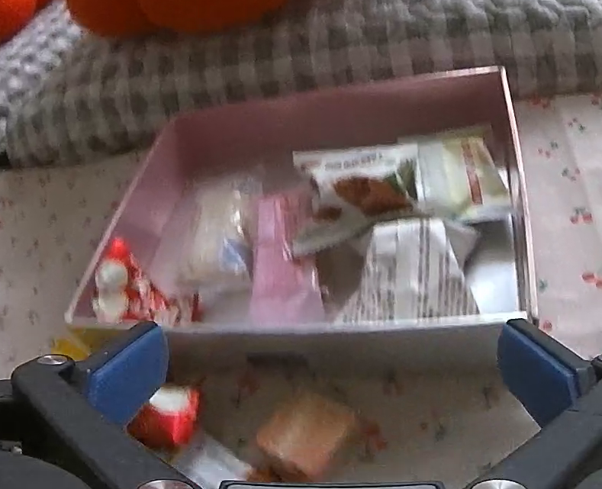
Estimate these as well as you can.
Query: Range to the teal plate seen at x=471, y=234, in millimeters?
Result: I'd need a view that shows the teal plate, and this one doesn't.
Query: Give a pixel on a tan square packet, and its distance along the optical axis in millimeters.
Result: x=305, y=439, 249 mm
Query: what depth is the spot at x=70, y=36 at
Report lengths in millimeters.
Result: Along the camera's viewing axis, the spot at x=70, y=36 is 683 mm out.
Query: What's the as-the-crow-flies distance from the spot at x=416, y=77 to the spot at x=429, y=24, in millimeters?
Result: distance from the spot at x=416, y=77 to the spot at x=429, y=24 is roughly 60 mm
